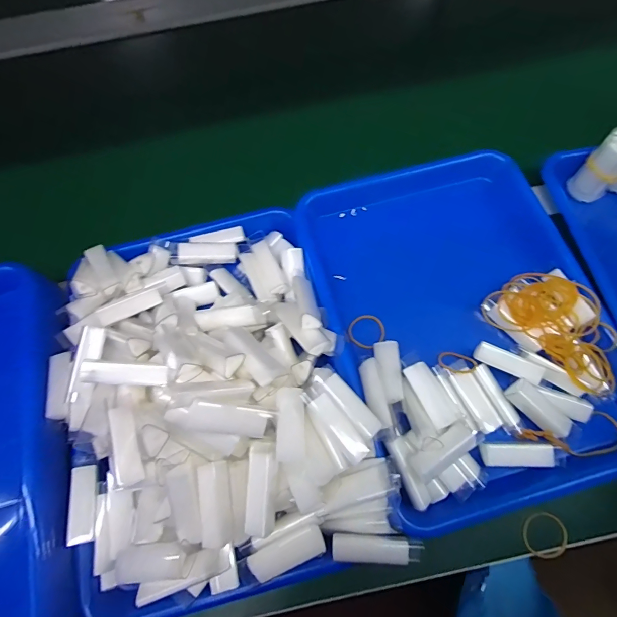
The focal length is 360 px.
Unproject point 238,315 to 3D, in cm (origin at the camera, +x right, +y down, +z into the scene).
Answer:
(-6.3, 0.7, 32.9)

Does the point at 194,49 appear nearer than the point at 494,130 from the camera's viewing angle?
Yes

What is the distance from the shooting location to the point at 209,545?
0.259 meters

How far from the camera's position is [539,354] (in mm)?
336

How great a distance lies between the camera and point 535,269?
0.363 m

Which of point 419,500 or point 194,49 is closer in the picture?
point 419,500

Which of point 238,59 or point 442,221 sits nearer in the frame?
point 442,221

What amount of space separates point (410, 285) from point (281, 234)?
149 millimetres

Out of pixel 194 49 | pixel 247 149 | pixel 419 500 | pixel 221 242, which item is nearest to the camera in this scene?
pixel 419 500

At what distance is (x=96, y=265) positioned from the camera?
0.347m

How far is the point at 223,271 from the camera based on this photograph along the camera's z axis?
0.384 m

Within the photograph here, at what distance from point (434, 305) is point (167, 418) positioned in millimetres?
278

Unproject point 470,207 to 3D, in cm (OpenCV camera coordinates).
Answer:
(17.7, -11.1, 39.8)

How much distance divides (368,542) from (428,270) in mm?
267

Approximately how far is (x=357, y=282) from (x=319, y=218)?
8.1cm

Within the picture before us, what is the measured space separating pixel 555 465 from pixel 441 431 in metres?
0.101

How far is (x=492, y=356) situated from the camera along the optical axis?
330 millimetres

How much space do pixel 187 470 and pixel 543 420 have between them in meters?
0.294

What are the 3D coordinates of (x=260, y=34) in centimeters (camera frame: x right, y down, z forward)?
(-7.4, -42.4, 56.4)

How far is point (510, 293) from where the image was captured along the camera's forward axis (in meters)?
0.348

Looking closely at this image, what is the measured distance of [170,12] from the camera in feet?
1.889

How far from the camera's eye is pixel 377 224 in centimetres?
41.0

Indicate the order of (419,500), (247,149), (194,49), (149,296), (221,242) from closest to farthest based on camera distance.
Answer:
(419,500), (149,296), (221,242), (194,49), (247,149)
